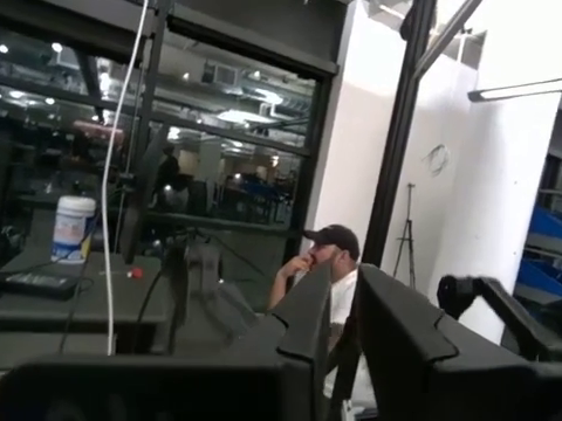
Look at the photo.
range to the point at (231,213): 422.4 cm.
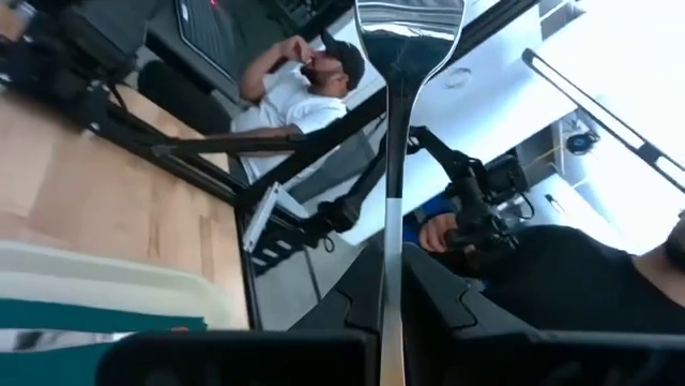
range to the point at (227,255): 64.2 cm.
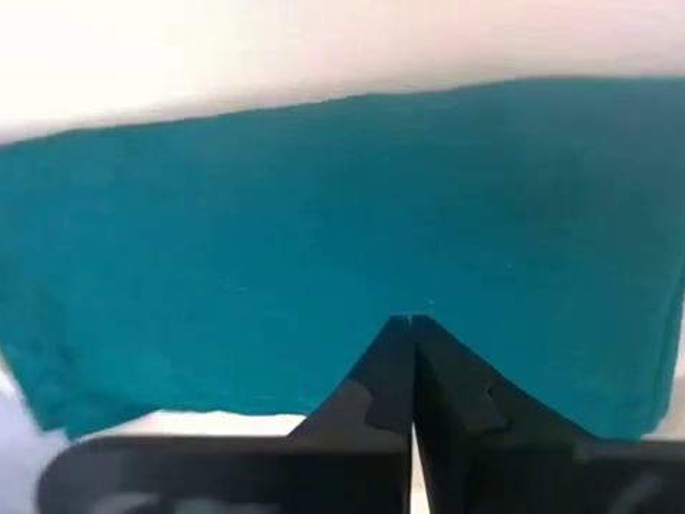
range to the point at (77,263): 17.3 cm.
